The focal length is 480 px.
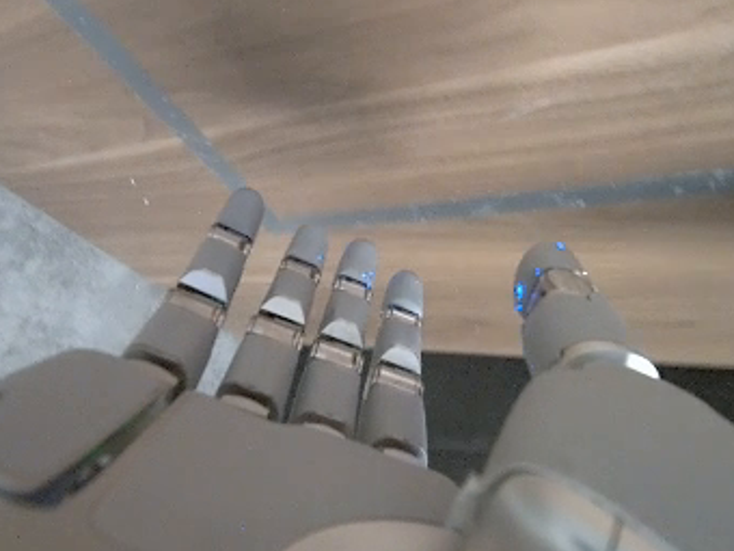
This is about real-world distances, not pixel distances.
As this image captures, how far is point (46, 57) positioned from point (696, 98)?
0.324m

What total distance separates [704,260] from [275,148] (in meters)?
0.271

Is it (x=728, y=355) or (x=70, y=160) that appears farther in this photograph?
(x=728, y=355)

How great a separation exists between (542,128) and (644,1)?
6.5 centimetres

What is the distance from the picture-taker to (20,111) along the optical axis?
1.041ft

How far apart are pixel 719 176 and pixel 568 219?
0.243 feet

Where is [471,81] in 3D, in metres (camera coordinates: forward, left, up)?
(0.229, -0.048, 0.081)

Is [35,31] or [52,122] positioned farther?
[52,122]

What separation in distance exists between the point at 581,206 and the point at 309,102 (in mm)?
163

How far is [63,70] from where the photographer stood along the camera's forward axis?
0.277 metres

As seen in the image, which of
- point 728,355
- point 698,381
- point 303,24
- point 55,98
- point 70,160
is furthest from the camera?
point 698,381

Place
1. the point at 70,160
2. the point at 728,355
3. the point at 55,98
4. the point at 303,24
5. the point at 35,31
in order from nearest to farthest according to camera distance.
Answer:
1. the point at 303,24
2. the point at 35,31
3. the point at 55,98
4. the point at 70,160
5. the point at 728,355

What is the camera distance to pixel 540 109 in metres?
0.233

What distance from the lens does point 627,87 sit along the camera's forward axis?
0.707ft

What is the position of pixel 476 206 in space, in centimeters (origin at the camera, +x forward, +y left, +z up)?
(30.4, -6.7, 3.8)

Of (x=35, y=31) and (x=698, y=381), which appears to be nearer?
(x=35, y=31)

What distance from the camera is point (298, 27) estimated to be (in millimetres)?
223

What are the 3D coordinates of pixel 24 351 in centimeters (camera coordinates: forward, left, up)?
(41.5, 30.3, -6.3)

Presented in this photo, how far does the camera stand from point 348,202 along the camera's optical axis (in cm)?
32.8

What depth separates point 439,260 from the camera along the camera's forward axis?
1.214 ft

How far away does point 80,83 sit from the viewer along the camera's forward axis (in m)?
0.283

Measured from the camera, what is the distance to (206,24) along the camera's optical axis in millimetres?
232

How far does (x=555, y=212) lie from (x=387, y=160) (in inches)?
4.12
